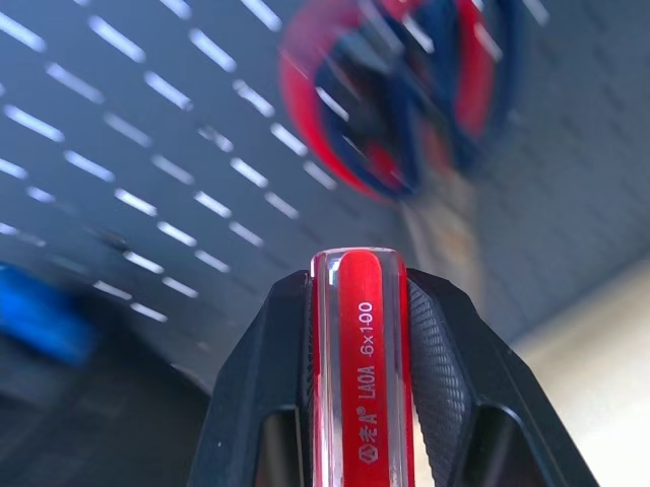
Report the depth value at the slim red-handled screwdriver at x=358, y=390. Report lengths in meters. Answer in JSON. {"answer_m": 0.081}
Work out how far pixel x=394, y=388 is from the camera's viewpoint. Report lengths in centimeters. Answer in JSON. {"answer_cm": 8.3}
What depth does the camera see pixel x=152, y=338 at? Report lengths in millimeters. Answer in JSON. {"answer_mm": 224}
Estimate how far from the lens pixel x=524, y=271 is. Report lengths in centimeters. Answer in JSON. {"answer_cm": 25.7}
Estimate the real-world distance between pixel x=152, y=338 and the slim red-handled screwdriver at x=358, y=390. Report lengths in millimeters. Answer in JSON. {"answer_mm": 178}
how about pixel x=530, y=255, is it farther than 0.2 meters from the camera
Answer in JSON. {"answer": true}
